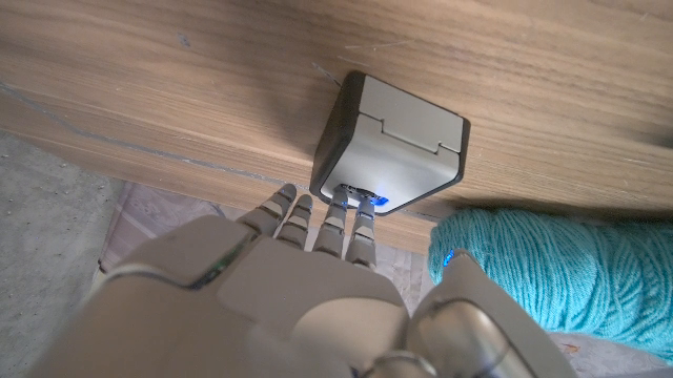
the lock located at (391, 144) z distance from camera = 129 millimeters
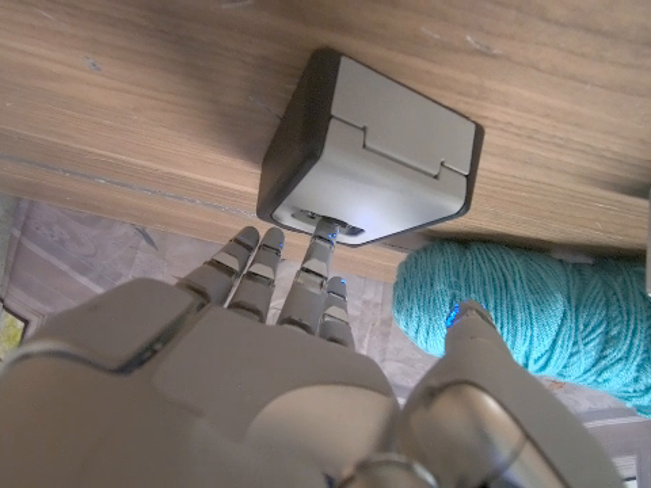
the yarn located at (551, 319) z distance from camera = 246 millimeters
